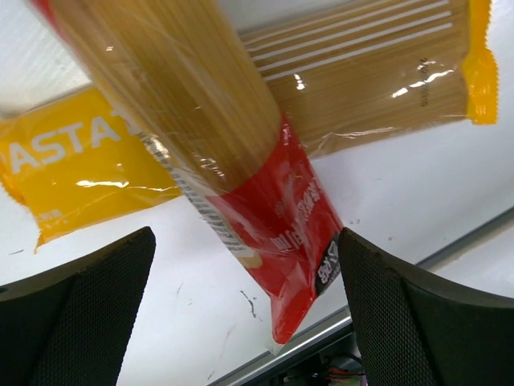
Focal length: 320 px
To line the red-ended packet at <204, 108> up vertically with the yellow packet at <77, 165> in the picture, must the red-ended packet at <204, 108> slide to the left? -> Yes.
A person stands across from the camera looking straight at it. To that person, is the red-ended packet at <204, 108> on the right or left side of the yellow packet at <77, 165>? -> Left.
